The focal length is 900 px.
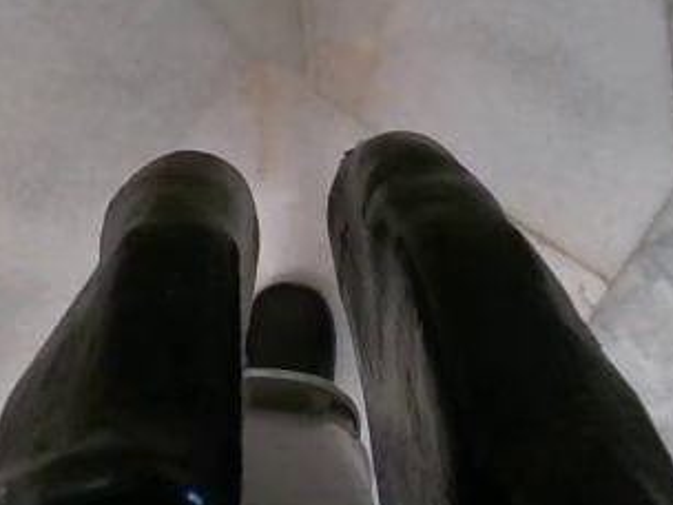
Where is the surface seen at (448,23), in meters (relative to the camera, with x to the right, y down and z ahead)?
(0.080, -0.167, 0.660)

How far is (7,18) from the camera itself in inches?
25.11

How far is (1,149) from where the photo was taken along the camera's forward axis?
2.107 feet

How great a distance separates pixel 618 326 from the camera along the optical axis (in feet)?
2.253

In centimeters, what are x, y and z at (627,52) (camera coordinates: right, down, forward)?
(21.1, -14.6, 67.3)

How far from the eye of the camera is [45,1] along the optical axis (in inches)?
25.15

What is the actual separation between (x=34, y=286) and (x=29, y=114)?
128mm

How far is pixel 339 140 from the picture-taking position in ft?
2.163

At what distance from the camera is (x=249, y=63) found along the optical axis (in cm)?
65.1

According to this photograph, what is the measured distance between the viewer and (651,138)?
67.9cm

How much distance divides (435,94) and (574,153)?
0.369ft

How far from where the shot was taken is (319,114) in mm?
658

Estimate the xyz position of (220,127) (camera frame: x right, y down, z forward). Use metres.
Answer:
(-0.086, -0.092, 0.653)

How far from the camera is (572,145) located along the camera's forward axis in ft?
2.213
